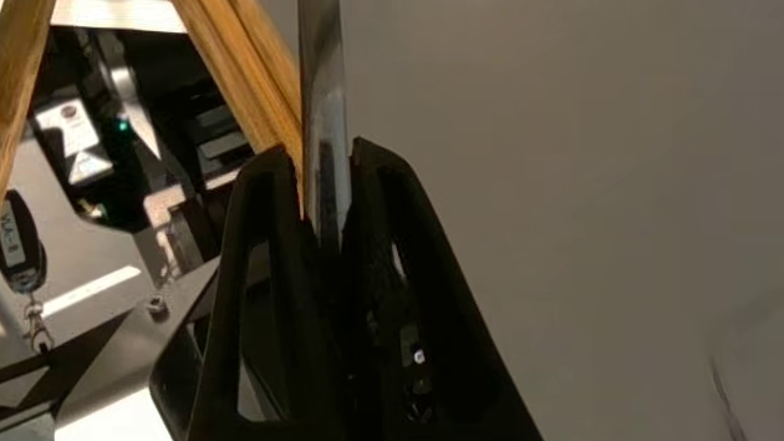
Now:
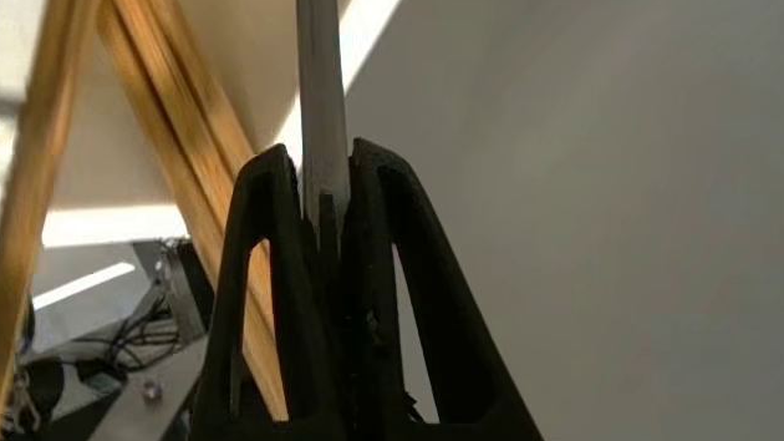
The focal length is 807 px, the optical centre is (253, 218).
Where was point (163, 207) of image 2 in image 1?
[158, 1]
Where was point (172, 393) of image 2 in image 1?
[176, 308]
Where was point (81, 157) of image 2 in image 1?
out of view
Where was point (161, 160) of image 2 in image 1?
out of view
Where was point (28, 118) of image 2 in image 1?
out of view
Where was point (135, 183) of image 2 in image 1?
out of view
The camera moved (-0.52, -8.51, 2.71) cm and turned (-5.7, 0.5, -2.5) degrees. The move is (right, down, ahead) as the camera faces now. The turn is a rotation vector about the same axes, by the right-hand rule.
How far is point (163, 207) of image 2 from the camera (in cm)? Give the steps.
In image 1: (158, 1)
Lens distortion: small
With the camera's turn undone = (158, 1) rotated by (5.7, -0.5, 2.5) degrees = (159, -92)
Parallax in y = -92 - 207 = -299 px
Pixels from centre = -92 - 218 = -310 px
Depth = (focal length × move down - pixels from centre × move ahead) / parallax = (807 × (-8.51) - (-310) × 2.71) / (-299) = (-6867.57 - (-840.1)) / (-299) = -6027.47 / (-299) = 20.2 cm
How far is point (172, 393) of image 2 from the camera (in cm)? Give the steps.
In image 1: (176, 308)
Lens distortion: small
With the camera's turn undone = (176, 308) rotated by (5.7, -0.5, 2.5) degrees = (167, 224)
Parallax in y = 224 - 393 = -169 px
Pixels from centre = 224 - 218 = 6 px
Depth = (focal length × move down - pixels from centre × move ahead) / parallax = (807 × (-8.51) - 6 × 2.71) / (-169) = (-6867.57 - 16.26) / (-169) = -6883.83 / (-169) = 40.7 cm
